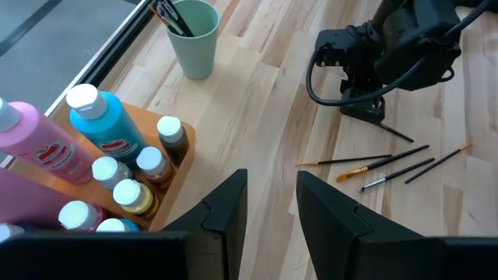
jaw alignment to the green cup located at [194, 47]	left 93 millimetres / up 60 millimetres
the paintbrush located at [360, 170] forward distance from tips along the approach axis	259 millimetres
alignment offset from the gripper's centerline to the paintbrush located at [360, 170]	right 162 millimetres / down 121 millimetres
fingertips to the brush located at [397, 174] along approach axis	262 millimetres
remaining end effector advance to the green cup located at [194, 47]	297 millimetres
